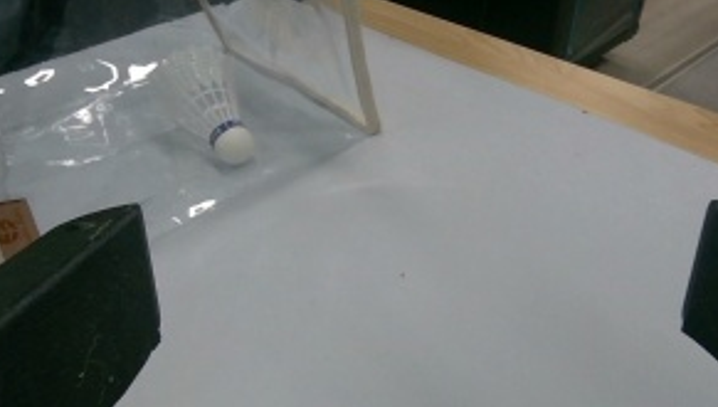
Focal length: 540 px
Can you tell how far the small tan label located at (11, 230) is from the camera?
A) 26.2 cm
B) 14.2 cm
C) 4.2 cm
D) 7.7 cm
A)
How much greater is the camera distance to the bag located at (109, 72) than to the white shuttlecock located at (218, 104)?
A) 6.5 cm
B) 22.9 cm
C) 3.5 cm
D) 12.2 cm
D)
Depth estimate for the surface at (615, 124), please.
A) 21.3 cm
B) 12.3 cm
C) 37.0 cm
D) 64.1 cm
C)
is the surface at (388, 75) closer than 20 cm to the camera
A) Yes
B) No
B)
